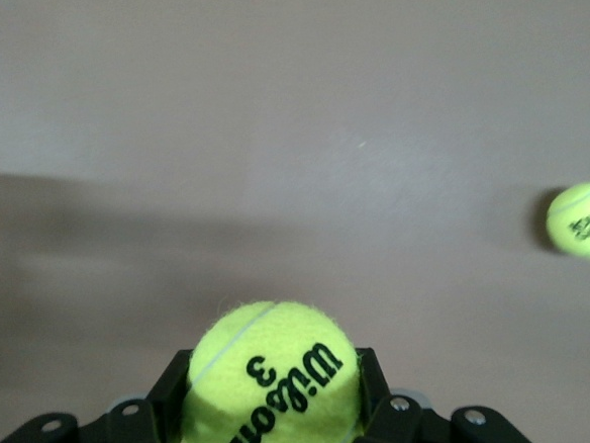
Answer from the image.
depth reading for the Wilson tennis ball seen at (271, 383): 12.1 centimetres
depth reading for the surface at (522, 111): 38.2 centimetres
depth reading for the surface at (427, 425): 10.8 centimetres
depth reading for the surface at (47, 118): 39.2 centimetres
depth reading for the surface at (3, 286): 40.0 centimetres
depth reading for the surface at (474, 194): 38.7 centimetres
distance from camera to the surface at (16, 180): 39.5 centimetres
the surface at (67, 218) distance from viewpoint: 39.6 centimetres
